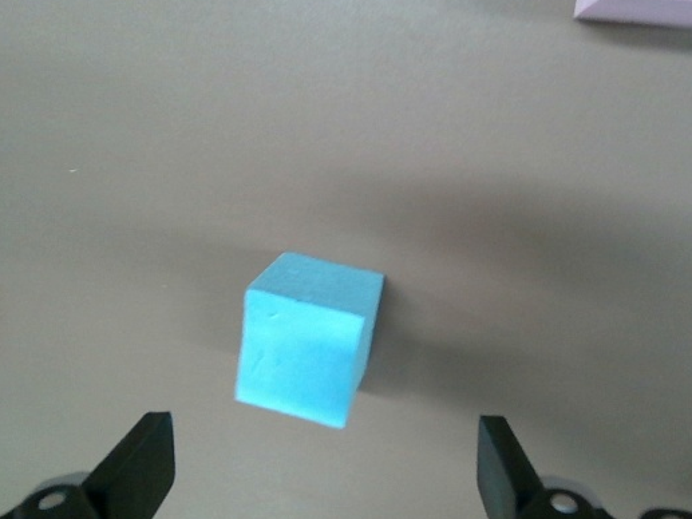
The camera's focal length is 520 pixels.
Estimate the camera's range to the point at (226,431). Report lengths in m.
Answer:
0.350
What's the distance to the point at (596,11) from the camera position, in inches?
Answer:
8.5
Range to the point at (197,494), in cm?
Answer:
37.2
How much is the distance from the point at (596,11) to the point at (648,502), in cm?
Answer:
27.6
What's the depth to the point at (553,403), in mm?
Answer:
297
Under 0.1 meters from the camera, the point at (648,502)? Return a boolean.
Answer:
False
